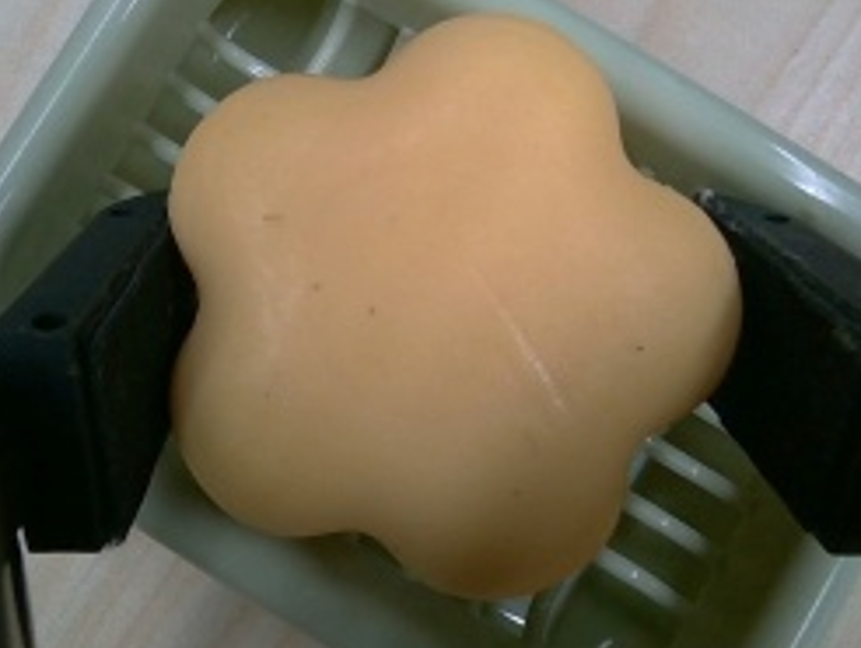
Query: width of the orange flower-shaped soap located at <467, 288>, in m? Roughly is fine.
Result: ~0.06 metres
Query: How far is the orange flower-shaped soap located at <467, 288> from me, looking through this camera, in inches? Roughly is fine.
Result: ~3 inches
